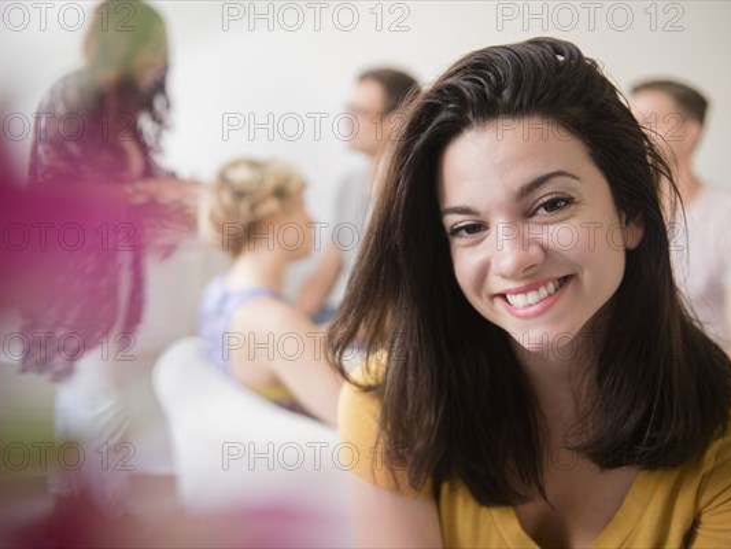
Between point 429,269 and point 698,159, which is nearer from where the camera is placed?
point 429,269

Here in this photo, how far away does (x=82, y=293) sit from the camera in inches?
44.3

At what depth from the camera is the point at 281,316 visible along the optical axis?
1.16m

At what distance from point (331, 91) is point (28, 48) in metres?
0.48

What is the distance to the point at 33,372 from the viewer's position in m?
1.13

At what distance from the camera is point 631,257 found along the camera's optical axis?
0.70m

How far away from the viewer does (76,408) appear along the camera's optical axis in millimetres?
1144

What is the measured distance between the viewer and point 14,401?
1123 mm

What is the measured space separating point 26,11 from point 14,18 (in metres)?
0.02

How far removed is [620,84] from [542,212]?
0.65 m

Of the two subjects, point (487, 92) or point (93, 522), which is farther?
point (93, 522)

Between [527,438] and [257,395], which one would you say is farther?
[257,395]

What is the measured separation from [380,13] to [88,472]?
33.0 inches

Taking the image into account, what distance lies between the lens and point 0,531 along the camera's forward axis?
112cm

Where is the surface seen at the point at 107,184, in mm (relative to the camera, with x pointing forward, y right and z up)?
(1137, -381, 133)

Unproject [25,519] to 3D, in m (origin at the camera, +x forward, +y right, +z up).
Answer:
(1.12, -0.50, -0.36)

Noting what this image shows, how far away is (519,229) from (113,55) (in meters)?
0.79

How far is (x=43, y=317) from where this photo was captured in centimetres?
112

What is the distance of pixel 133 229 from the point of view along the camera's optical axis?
45.5 inches

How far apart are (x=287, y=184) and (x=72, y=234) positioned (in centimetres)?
34

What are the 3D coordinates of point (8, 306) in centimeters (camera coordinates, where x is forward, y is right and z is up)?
(110, -51, -5)
